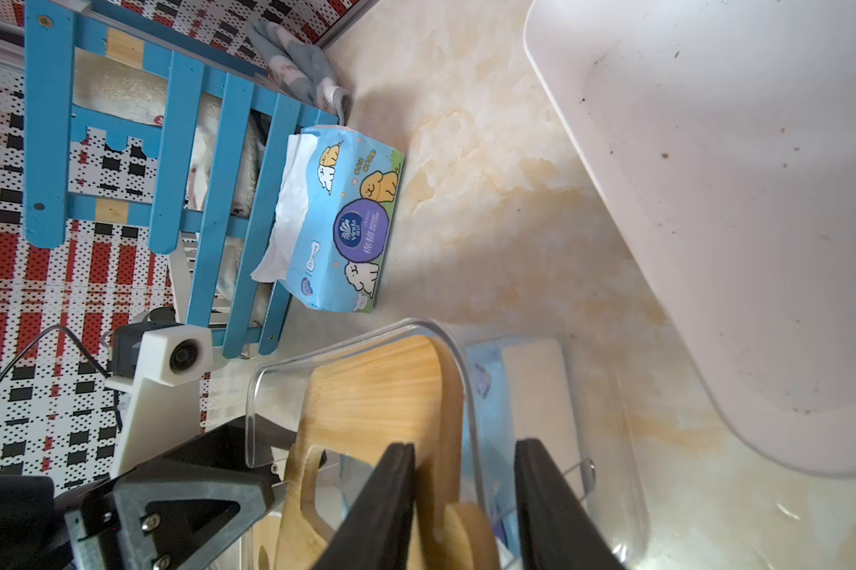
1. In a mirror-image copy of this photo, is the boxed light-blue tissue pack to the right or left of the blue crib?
left
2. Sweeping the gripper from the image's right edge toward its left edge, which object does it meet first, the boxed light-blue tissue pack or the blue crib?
the boxed light-blue tissue pack
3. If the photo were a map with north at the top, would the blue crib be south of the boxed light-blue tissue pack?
no
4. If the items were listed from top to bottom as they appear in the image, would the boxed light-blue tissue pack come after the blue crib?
yes
